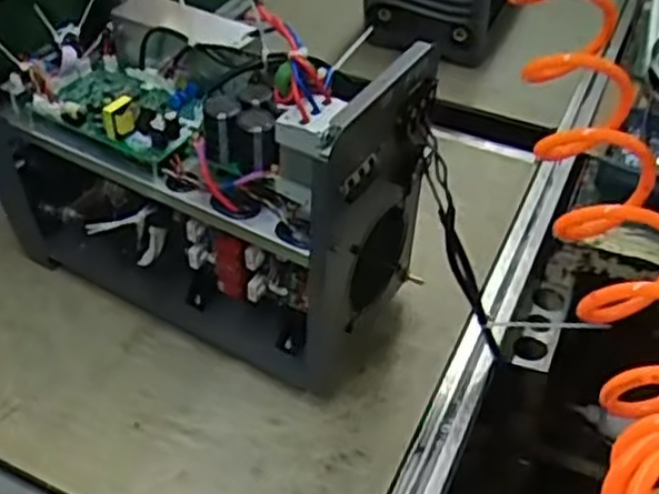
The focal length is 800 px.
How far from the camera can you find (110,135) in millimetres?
749

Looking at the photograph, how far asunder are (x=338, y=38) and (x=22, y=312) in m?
0.777

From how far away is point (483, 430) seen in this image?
50.83 inches

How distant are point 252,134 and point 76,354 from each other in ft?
1.106

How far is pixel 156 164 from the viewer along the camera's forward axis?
2.449ft

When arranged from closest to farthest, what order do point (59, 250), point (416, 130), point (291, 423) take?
1. point (416, 130)
2. point (291, 423)
3. point (59, 250)

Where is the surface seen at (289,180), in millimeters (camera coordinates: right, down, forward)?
(-34, -57, 679)

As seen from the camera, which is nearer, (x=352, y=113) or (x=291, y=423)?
(x=352, y=113)

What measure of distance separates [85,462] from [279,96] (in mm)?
388

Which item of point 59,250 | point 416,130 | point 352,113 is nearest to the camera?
point 352,113

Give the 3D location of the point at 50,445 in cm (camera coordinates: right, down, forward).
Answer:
(-26.6, 18.9, 77.1)

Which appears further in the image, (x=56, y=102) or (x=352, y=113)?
(x=56, y=102)

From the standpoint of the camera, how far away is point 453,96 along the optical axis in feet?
4.173

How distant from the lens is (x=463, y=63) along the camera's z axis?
136.1cm

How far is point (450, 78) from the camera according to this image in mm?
1286

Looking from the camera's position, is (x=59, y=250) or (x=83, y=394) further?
(x=59, y=250)

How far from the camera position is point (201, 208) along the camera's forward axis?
0.732 metres

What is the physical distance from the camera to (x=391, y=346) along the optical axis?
2.874 ft

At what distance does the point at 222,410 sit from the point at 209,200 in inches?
8.78

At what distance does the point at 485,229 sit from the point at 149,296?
18.54 inches

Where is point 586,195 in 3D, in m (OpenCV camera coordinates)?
(0.349, -0.070, 1.095)

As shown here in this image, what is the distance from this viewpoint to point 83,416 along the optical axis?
80.0cm

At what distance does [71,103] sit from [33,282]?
10.08 inches
